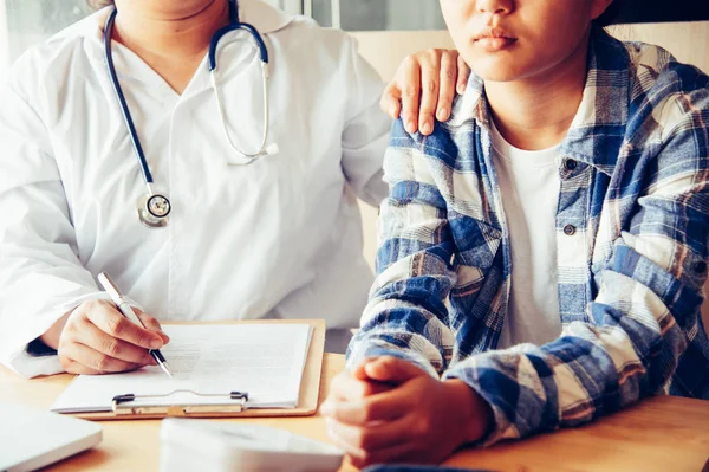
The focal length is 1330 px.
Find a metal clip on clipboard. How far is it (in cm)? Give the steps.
Location: (179, 409)
Endpoints: (111, 406), (247, 400)
Span in the image = √((247 - 111)² + (406 - 400)²) = 136 px
Actual span ≈ 11.7 cm
Distance = focal length × actual span / span in the image = 1330 × 11.7 / 136 = 114.4 cm
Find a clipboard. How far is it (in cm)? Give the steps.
Location: (227, 398)
Endpoints: (71, 414), (322, 367)
Span in the image = √((322 - 71)² + (414 - 367)²) = 255 px
Actual span ≈ 21.9 cm
Distance = focal length × actual span / span in the image = 1330 × 21.9 / 255 = 114.2 cm
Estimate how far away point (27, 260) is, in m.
1.411
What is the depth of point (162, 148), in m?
1.504
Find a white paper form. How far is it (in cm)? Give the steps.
Location: (208, 369)
Endpoints: (54, 402), (307, 350)
Span in the image = √((307 - 54)² + (402 - 350)²) = 258 px
Actual span ≈ 23.9 cm
Distance = focal length × actual span / span in the image = 1330 × 23.9 / 258 = 123.2 cm
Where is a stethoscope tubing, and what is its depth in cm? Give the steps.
Location: (123, 101)
Endpoints: (109, 15), (147, 183)
Span in the image = √((147 - 109)² + (183 - 15)²) = 172 px
Actual span ≈ 19.6 cm
Distance = focal length × actual span / span in the image = 1330 × 19.6 / 172 = 151.6 cm
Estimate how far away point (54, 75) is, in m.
1.495
